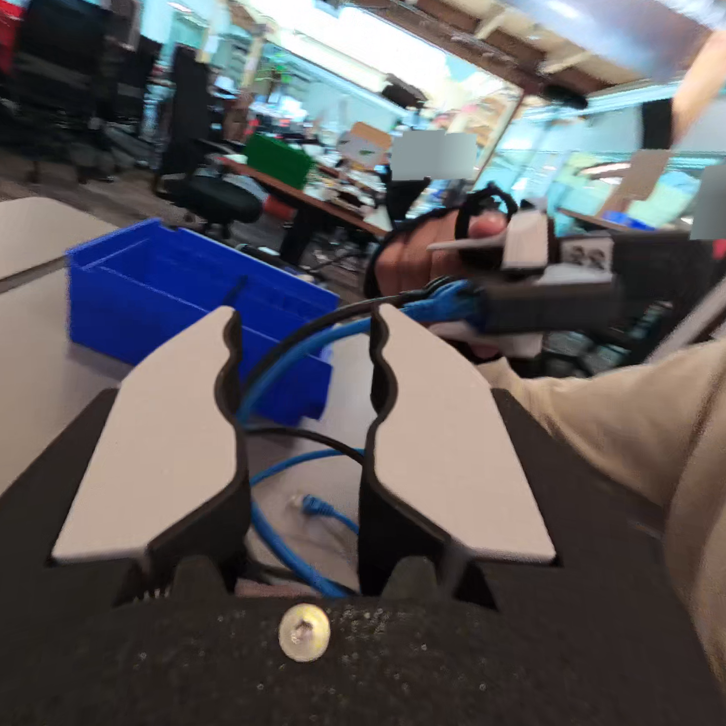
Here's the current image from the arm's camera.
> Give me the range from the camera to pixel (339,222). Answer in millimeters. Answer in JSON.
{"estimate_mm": 1792}
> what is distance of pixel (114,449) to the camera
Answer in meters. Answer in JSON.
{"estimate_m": 0.07}
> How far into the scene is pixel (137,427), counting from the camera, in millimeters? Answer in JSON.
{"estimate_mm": 78}
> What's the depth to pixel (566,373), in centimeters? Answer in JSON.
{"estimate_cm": 358}
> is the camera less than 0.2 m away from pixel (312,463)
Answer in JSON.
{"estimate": false}
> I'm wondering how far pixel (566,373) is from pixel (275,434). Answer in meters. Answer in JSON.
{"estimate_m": 3.55}
